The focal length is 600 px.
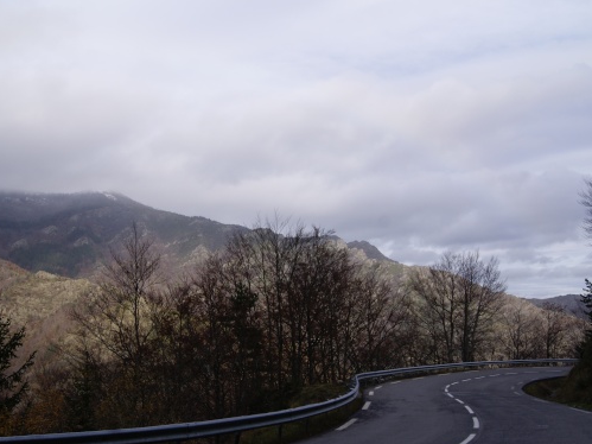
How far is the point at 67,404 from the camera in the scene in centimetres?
3250

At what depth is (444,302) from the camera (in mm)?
61023

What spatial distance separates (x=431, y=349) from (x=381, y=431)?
46596mm

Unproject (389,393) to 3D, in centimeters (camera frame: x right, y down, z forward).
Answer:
(414, 761, 2649)

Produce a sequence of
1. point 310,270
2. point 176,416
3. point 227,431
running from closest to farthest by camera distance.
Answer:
point 227,431 → point 176,416 → point 310,270

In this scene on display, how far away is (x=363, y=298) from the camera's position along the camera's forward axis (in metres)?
47.6

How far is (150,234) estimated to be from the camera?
138 ft

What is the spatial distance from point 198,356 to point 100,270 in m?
8.34

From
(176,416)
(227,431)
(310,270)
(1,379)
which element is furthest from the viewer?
(310,270)

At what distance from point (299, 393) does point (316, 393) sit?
241cm

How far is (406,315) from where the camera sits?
52405mm

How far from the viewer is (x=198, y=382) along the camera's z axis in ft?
113

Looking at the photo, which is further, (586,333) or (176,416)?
(586,333)

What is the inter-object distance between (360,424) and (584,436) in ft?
19.5

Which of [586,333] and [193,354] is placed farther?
[586,333]

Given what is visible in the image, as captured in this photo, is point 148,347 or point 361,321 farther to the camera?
point 361,321

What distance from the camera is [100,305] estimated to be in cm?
3280

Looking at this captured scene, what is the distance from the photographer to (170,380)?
33614mm

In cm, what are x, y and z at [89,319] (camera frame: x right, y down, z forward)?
(-1166, 554, 3333)

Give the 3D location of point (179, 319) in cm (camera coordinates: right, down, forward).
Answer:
(-703, 593, 3588)

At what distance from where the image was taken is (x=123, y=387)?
32751 mm

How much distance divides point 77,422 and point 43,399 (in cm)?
768

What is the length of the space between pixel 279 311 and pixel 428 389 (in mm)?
13705
